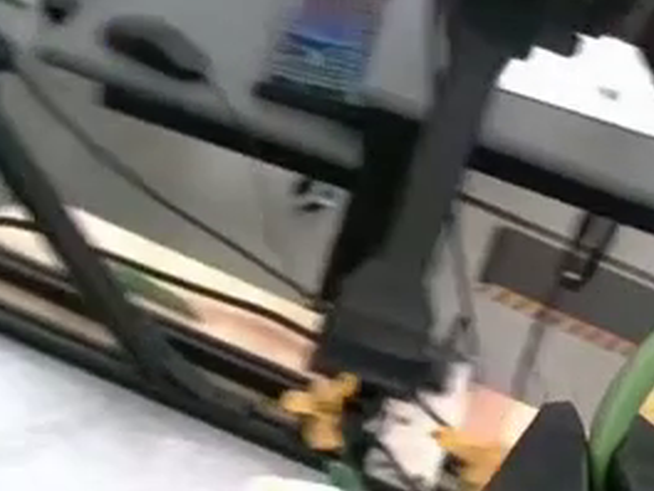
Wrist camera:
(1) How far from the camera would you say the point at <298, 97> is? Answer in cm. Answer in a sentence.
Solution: The estimated depth of the point at <298, 97> from the camera is 100.1 cm.
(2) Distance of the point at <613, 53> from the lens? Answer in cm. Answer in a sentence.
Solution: From the viewpoint of this photo, the point at <613, 53> is 137.4 cm away.
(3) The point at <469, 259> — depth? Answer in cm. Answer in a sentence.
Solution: The point at <469, 259> has a depth from the camera of 256.6 cm.
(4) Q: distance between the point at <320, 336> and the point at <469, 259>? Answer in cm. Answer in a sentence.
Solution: The segment joining the point at <320, 336> and the point at <469, 259> has a length of 203.3 cm.
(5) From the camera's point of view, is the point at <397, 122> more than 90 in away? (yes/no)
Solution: No
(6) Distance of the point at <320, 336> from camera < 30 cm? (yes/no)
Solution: No
